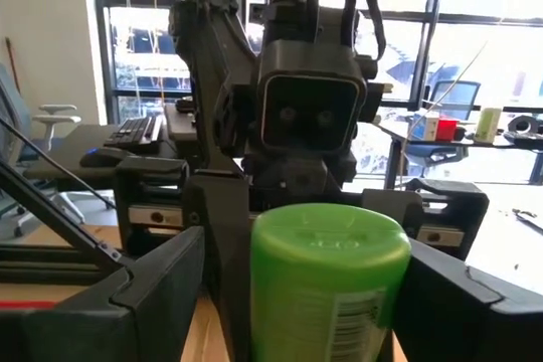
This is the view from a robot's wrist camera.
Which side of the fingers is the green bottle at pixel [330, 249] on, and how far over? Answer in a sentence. That's 0.005 m right.
